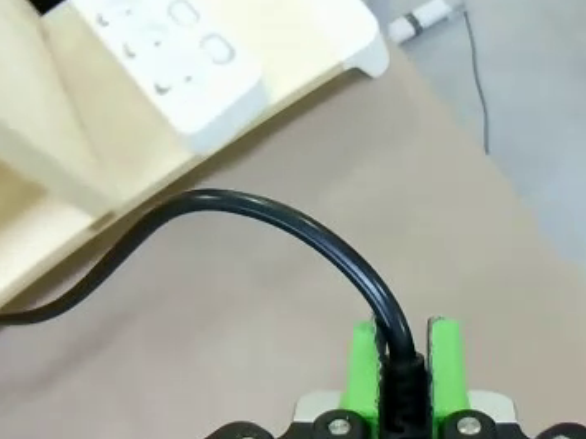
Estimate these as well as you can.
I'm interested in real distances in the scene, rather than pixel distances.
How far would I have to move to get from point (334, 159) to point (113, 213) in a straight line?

170 mm

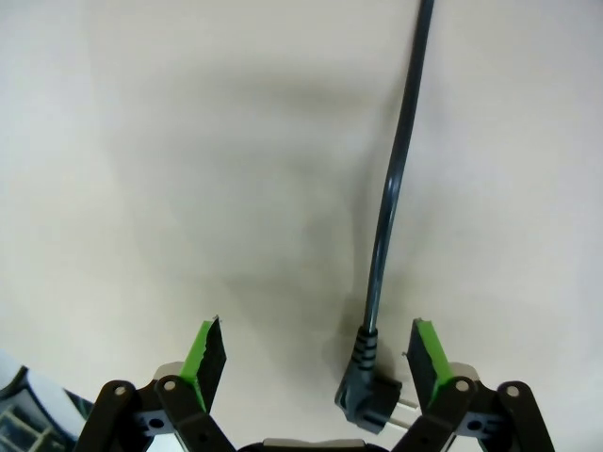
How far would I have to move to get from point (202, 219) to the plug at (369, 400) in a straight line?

136 mm

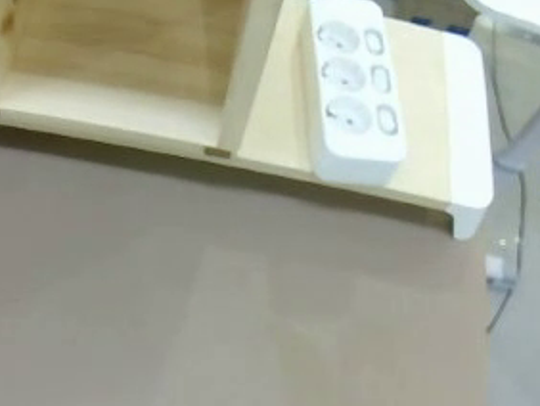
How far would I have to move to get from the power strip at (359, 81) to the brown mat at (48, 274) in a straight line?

300 mm

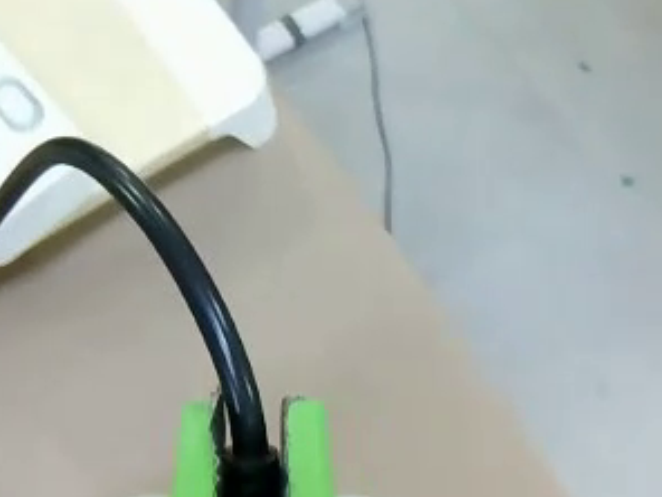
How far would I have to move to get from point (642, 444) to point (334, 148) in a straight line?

754 mm

